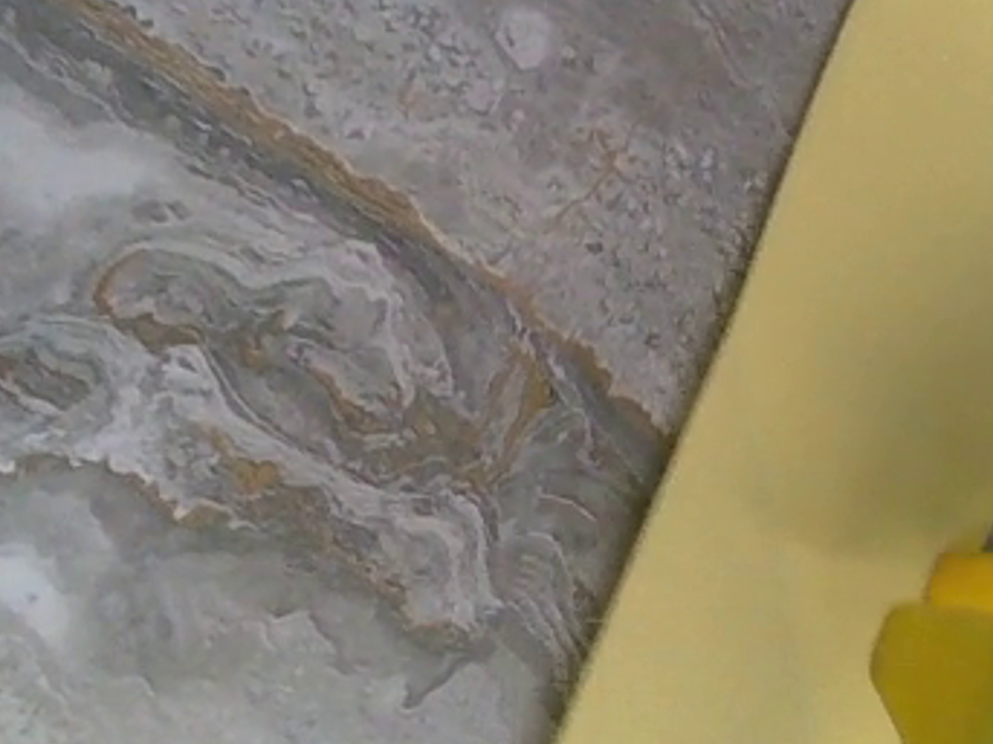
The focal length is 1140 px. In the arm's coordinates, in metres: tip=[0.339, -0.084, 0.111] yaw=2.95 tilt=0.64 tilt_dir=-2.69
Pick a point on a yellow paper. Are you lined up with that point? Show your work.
Yellow paper: pixel (982, 149)
Spot straight below the gripper: (229, 414)
Gap right in the image ≈ 0.163 m
Gap up in the image ≈ 0.040 m
Image right, in the arm's axes = (cos(yaw), sin(yaw)) = (cos(2.95), sin(2.95)) = (-0.982, 0.190)
Image up, in the arm's axes = (-sin(yaw), cos(yaw)) = (-0.190, -0.982)
Move = gap right × image right + gap up × image up = 0.163 × (-0.982, 0.190) + 0.040 × (-0.190, -0.982) = (-0.168, -0.008) m
Goal = tip + move = (0.339, -0.084) + (-0.168, -0.008) = (0.171, -0.092) m
Distance to move = √((-0.168)² + (-0.008)²) = 0.168 m
Lined up (within 0.02 m)? 0.168 ≥ 0.02, so no
